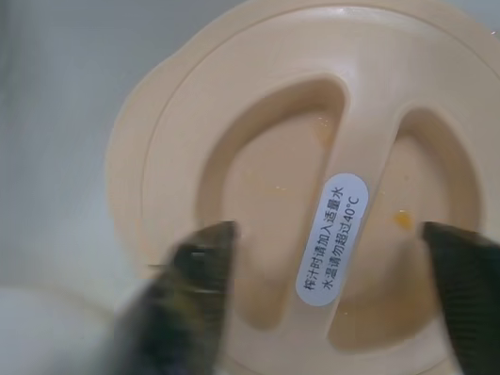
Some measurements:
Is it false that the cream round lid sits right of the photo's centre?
No
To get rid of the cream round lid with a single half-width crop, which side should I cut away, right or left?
Right
